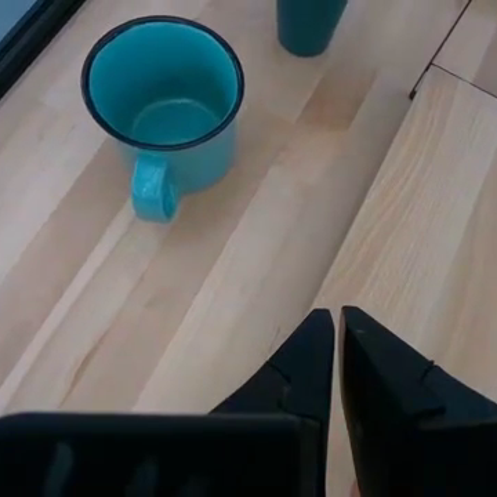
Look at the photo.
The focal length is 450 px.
Moving the teal mug toward the handle: up or down, as seen in the picture?
down

Keeping the handle still, would the gripper need to go left to be in line with it? (yes/no)
yes

Which way along the left-right axis of the frame is the hand from the teal mug?
right

